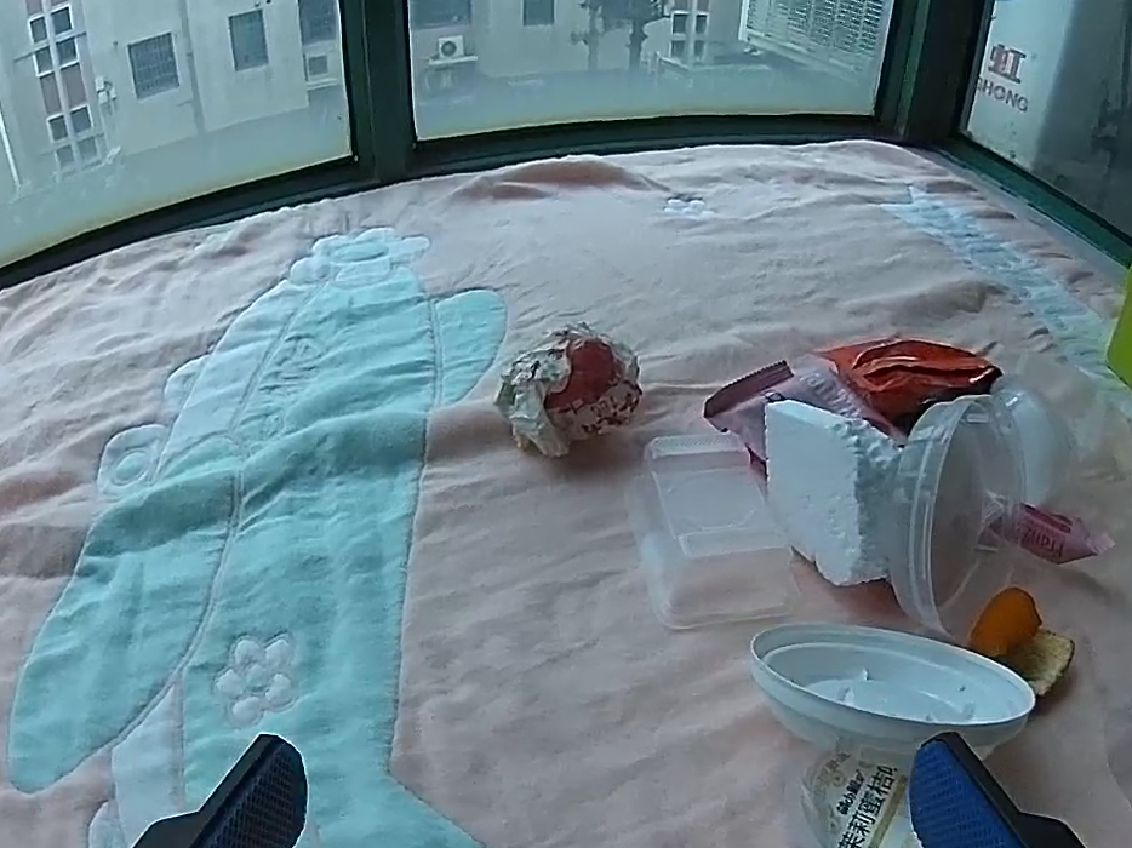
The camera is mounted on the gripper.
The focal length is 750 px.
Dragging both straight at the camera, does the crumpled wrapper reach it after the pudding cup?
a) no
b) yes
b)

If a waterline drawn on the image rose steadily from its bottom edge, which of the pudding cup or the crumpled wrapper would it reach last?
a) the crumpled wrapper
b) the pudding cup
a)

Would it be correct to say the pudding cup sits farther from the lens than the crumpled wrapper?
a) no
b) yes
a)

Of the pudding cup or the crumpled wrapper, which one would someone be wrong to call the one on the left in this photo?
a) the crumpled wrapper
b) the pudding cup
b)

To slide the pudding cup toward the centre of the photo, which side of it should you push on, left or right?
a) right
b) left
a)

